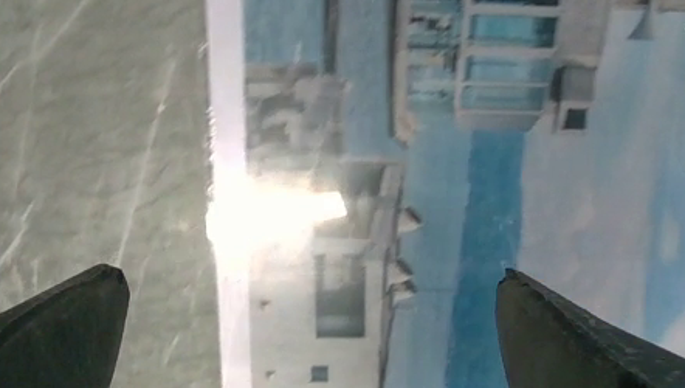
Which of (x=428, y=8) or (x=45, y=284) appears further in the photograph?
(x=45, y=284)

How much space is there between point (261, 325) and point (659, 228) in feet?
0.61

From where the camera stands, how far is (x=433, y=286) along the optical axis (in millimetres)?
309

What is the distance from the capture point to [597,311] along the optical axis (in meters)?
0.32

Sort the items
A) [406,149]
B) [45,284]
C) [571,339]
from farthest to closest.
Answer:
[45,284]
[406,149]
[571,339]

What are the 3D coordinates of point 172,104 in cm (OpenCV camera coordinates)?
(-7.1, -3.7, 27.8)

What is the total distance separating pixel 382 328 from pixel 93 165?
5.90 inches

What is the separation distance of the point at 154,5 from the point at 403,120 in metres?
0.11

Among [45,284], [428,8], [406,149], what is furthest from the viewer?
[45,284]

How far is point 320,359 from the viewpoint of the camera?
0.32m

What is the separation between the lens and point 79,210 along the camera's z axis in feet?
0.97

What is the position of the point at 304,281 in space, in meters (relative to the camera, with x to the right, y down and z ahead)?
(-0.017, 0.040, 0.307)

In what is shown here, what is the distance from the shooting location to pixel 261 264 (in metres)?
0.30

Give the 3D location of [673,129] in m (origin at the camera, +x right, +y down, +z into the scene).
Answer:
(0.140, -0.027, 0.283)

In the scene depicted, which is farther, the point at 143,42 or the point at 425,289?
the point at 425,289

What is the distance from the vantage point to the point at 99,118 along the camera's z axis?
10.97 inches

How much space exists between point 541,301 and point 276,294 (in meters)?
0.20

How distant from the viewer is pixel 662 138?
28.5 cm

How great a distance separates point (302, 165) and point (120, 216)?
86mm

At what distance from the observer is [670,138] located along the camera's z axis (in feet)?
0.93

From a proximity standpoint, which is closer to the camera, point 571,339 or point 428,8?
point 571,339

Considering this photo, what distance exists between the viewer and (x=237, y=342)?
1.036 ft
